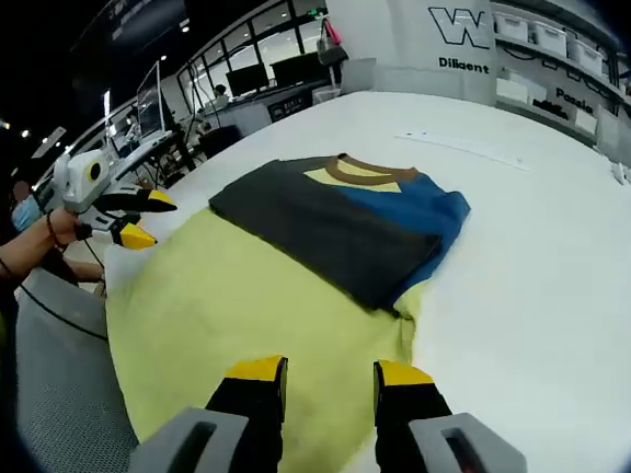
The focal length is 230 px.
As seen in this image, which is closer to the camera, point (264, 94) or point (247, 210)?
point (247, 210)

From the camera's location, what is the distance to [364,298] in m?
0.162

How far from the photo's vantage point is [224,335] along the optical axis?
17.1cm

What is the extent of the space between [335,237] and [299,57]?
3.557m

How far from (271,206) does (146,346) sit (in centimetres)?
22.4

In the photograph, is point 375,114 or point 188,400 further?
point 375,114

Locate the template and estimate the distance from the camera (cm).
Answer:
[226,310], 19.0 cm

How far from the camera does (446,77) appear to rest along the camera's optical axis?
74.4 cm

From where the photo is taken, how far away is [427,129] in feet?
1.397

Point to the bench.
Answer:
[541,244]

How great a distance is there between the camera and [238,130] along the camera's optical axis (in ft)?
7.364

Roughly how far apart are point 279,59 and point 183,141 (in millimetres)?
3557

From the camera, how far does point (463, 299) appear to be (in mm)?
147

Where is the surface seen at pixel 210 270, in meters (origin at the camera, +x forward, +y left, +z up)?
(0.234, 0.115, -0.036)

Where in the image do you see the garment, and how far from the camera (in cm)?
(340, 218), 23.7 cm

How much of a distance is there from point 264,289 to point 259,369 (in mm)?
114

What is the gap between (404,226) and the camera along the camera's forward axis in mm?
208

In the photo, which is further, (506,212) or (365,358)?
(506,212)

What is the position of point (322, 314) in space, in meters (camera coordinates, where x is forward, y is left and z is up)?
(0.168, -0.005, -0.059)

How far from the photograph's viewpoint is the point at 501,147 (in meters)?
0.331
